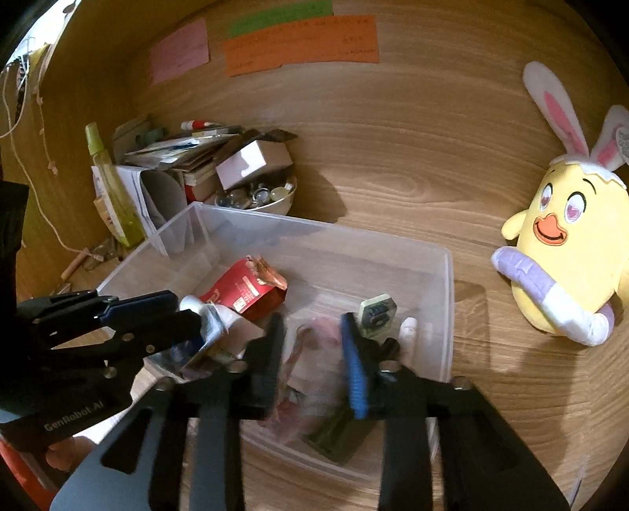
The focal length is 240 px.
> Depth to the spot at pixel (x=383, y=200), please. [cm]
around 30.2 centimeters
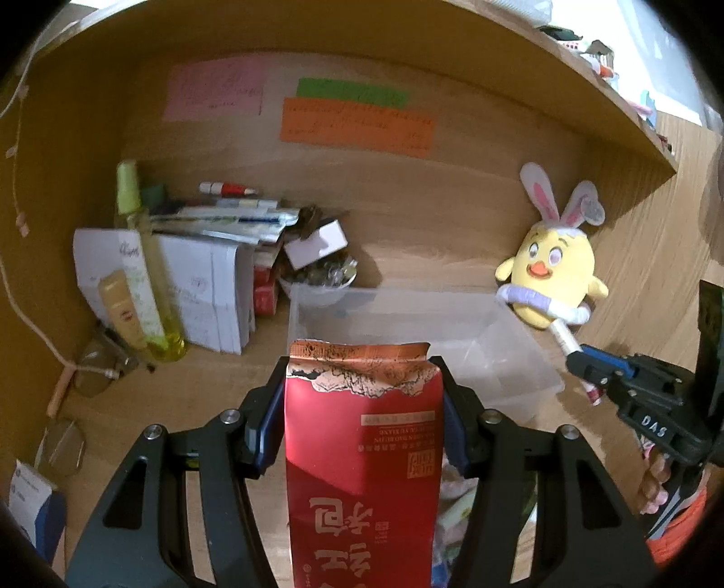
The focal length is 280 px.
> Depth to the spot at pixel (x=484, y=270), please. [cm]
around 48.4 centimeters
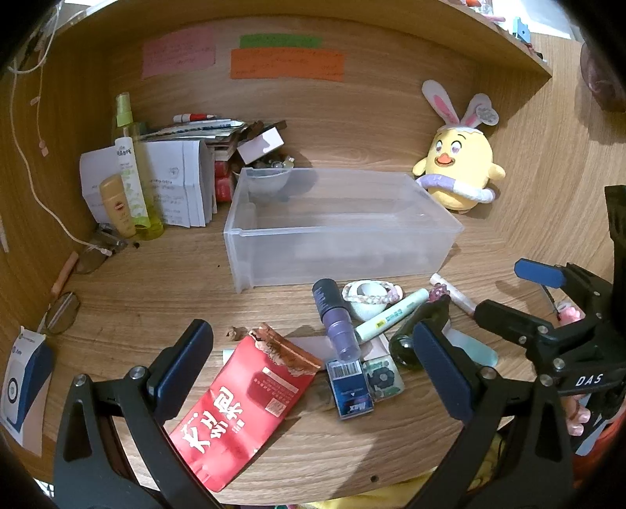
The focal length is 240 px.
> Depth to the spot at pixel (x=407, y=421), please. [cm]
around 14.6 centimeters
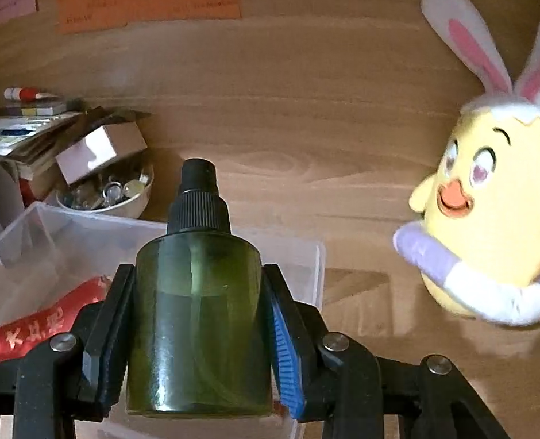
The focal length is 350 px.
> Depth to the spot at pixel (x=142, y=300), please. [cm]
around 9.3 centimeters
